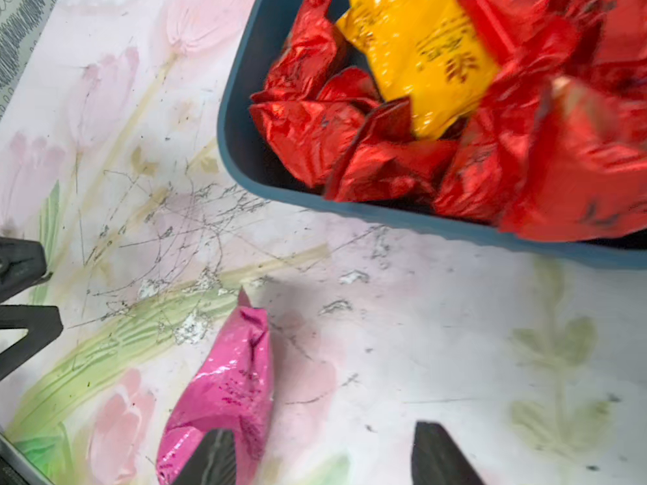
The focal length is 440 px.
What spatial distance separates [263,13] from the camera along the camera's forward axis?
0.253 meters

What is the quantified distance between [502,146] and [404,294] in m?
0.102

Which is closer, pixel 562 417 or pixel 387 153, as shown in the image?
pixel 387 153

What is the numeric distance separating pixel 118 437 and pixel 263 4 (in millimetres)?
279

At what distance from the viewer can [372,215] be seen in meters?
0.192

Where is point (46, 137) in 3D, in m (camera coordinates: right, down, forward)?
(-0.276, -0.099, 0.425)

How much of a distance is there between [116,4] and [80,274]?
0.267m

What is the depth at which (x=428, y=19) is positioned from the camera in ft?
0.666

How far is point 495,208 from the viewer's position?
0.175 meters

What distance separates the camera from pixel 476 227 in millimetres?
174

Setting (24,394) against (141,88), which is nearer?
(24,394)

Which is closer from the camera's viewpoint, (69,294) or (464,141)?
(464,141)

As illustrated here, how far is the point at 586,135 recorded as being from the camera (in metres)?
0.126

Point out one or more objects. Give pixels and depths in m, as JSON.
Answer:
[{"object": "teal storage box", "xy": [239, 90], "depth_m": 0.248}]

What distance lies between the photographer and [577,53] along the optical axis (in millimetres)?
145

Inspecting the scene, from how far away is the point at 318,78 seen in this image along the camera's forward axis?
0.807ft

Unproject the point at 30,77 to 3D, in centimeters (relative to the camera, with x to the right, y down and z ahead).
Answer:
(-32.5, -17.2, 46.7)

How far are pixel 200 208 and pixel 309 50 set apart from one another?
136 millimetres
